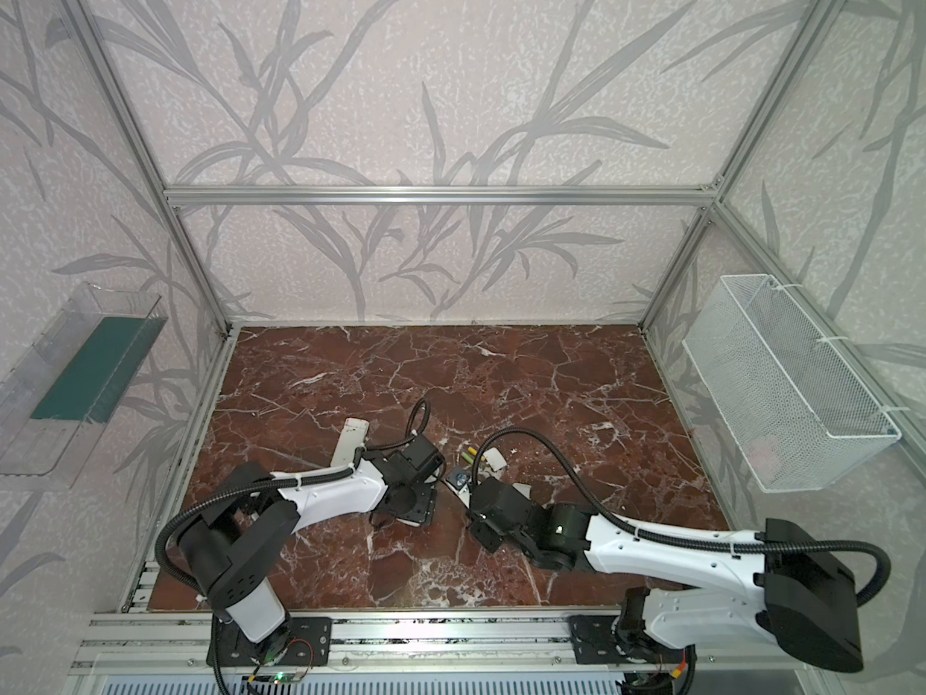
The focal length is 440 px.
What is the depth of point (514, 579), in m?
0.827
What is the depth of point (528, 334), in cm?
123.7
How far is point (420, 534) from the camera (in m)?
0.881
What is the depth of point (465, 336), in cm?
122.4
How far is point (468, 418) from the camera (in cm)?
105.9
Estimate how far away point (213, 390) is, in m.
1.131
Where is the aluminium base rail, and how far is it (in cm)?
(111, 642), 76.9 cm
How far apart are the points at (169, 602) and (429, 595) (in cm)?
46.9
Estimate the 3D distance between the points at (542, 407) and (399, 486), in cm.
53.7
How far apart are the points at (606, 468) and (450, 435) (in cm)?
34.8
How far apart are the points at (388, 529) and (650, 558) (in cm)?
50.8
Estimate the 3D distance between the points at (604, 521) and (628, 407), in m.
0.592
